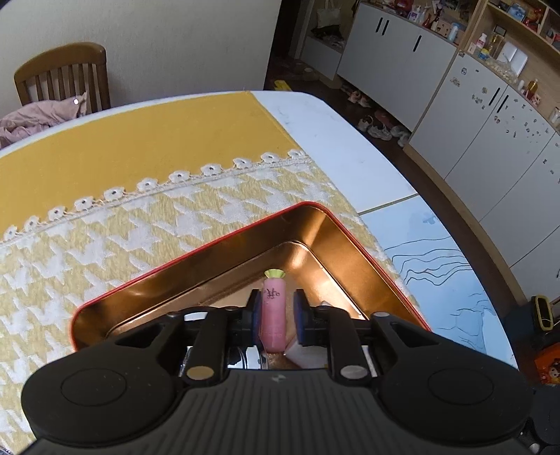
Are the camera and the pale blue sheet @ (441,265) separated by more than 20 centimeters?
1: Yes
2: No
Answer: 1: Yes
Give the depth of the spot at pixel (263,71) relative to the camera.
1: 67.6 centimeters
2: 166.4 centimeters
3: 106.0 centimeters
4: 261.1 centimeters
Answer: 3: 106.0 centimeters
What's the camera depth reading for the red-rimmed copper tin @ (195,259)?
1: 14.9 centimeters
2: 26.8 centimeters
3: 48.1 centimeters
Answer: 1: 14.9 centimeters
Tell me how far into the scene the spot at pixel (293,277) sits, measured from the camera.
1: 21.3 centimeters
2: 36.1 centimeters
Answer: 1: 21.3 centimeters
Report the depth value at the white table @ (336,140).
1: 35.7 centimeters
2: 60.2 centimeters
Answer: 1: 35.7 centimeters
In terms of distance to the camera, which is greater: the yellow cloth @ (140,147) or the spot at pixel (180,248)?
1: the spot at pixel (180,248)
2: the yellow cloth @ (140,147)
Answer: 2: the yellow cloth @ (140,147)
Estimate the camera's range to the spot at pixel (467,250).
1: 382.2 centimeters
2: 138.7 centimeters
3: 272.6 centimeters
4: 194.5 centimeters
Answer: 2: 138.7 centimeters
